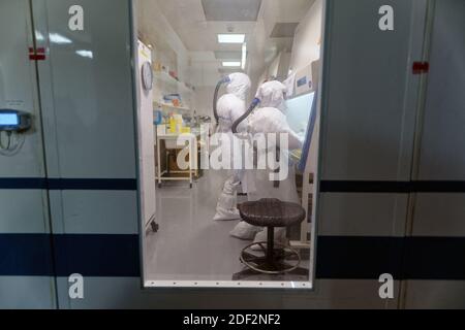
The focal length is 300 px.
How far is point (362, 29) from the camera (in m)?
1.729
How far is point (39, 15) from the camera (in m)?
1.729
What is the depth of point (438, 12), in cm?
170.5
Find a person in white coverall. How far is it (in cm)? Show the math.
Position in the image: (261, 178)
Edge pixels: (264, 240), (276, 81)
Size in pixels = √((276 - 264)² + (240 - 81)²) = 159 px
Physical size ≈ 154.3 cm
Depth = focal length · physical size / size in pixels = 300 · 154.3 / 159 = 291.1 cm
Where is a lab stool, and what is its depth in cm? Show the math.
Position in the image: (270, 248)
Edge pixels: (270, 274), (272, 199)
Size in pixels = √((272 - 270)² + (274 - 199)²) = 75 px
Physical size ≈ 62.2 cm
Depth = focal length · physical size / size in pixels = 300 · 62.2 / 75 = 248.8 cm
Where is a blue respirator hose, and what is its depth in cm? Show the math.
Position in the image: (216, 97)
Edge pixels: (216, 123), (222, 78)
Size in pixels = √((222 - 216)² + (123 - 78)²) = 45 px
Physical size ≈ 51.7 cm
Depth = focal length · physical size / size in pixels = 300 · 51.7 / 45 = 344.7 cm
